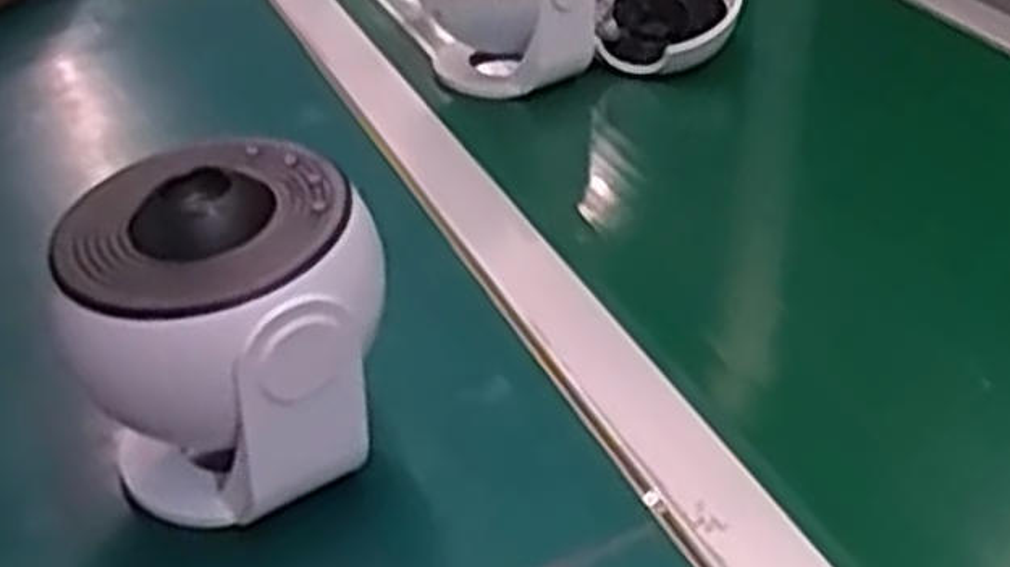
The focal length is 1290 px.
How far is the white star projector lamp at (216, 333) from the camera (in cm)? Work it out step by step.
Endpoints: (216, 139), (216, 529)
Actual size ≈ 14.6 cm
Apparent size = 529 - 139 = 390 px
Depth = focal length × actual size / apparent size = 1290 × 14.6 / 390 = 48.3 cm
